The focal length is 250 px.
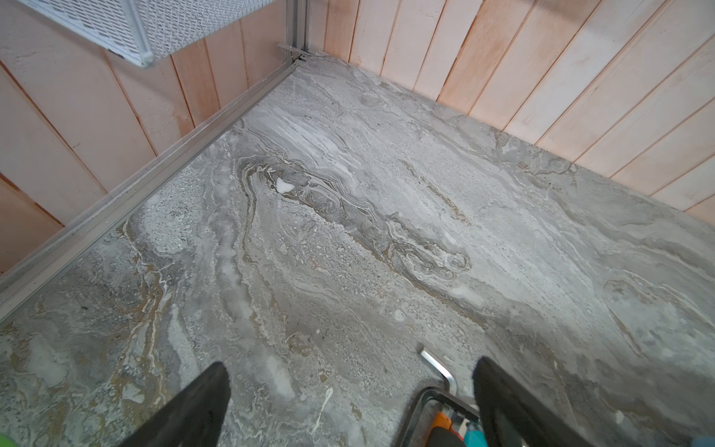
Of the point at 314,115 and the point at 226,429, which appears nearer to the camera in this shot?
the point at 226,429

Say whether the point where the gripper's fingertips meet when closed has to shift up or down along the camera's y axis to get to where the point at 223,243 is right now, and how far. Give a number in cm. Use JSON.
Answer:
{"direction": "up", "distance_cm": 3.9}

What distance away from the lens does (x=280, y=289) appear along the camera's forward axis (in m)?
0.229

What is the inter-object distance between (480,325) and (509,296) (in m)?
0.054

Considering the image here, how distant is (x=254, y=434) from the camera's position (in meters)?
0.175

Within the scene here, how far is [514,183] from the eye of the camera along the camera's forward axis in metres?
0.377

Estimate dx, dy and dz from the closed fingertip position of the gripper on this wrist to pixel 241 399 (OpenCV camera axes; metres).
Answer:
(-0.079, 0.065, 0.089)

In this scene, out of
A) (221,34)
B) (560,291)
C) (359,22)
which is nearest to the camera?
(560,291)

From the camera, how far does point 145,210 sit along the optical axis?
24.4cm

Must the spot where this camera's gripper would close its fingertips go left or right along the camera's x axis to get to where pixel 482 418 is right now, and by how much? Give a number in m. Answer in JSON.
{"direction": "right", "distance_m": 0.047}

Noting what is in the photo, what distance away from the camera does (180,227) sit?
0.790 feet

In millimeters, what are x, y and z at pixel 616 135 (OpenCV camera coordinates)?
(444, -148, 419)

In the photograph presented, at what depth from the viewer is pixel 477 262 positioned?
28.8 centimetres

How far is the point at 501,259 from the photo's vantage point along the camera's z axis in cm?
29.8

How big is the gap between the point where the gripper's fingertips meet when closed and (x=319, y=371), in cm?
12.4

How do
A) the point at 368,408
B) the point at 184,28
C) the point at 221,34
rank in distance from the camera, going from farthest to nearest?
the point at 221,34 > the point at 368,408 > the point at 184,28

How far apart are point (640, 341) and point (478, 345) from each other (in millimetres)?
203

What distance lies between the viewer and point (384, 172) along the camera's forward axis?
0.334 m

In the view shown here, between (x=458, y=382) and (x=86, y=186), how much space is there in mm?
417

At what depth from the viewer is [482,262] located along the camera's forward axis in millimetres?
290

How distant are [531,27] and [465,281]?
37.7 centimetres

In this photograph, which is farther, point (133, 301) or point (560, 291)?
point (560, 291)

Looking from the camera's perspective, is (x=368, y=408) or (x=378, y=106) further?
(x=378, y=106)

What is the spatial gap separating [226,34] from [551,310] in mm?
530

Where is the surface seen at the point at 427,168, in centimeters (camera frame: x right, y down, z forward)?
(10.9, -8.0, 35.5)

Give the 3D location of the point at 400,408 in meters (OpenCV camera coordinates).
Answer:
(0.040, 0.133, 0.199)

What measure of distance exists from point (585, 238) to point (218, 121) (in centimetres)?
55.7
